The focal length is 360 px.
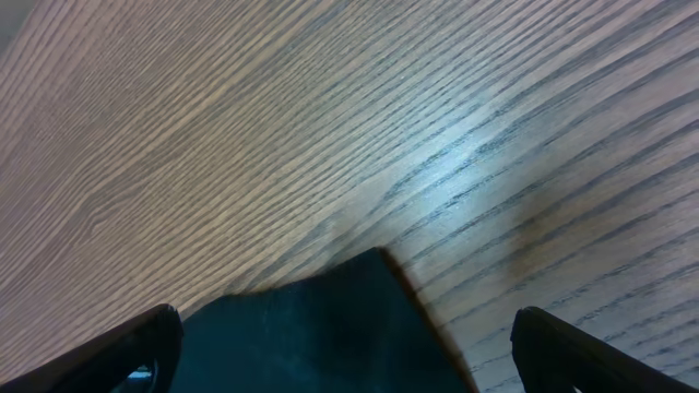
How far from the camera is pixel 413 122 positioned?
156mm

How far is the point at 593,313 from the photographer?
131 mm

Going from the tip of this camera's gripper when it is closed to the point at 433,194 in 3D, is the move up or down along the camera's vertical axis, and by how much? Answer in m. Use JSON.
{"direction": "up", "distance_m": 0.035}

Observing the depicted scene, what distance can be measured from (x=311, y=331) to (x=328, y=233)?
0.159ft

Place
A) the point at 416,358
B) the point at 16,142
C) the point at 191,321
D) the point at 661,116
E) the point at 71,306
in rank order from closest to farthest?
the point at 661,116 < the point at 416,358 < the point at 191,321 < the point at 71,306 < the point at 16,142

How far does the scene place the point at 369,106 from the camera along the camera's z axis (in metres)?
0.163

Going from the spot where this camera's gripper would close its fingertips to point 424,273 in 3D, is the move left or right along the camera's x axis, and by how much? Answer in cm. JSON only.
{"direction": "right", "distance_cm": 3.4}

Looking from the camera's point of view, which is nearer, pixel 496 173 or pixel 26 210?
pixel 496 173

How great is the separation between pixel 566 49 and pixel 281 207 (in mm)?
141

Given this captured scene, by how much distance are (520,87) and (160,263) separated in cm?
21.6

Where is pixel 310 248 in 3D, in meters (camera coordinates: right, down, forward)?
(-0.018, 0.026, 0.176)

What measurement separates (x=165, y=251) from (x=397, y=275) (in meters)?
0.143

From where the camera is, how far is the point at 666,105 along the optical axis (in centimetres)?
12.2

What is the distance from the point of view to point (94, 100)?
23.8cm

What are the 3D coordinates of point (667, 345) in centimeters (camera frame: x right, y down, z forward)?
(11.2, 5.2, 12.3)

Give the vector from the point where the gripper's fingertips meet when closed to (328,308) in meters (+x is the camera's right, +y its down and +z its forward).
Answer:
(-0.008, 0.019, 0.074)

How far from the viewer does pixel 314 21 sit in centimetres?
17.4

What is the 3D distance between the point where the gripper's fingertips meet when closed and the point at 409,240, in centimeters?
7.0

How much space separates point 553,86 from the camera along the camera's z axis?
13.5cm

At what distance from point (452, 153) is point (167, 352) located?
0.403 ft

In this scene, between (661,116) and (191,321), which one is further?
(191,321)

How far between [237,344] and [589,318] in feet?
0.538

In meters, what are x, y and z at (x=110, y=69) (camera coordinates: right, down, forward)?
(-0.156, -0.083, 0.232)

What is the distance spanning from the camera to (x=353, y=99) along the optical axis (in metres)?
0.167

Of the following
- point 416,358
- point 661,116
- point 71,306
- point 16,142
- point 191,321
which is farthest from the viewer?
point 16,142

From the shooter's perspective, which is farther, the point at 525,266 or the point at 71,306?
the point at 71,306

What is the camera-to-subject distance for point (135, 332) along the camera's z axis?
76 mm
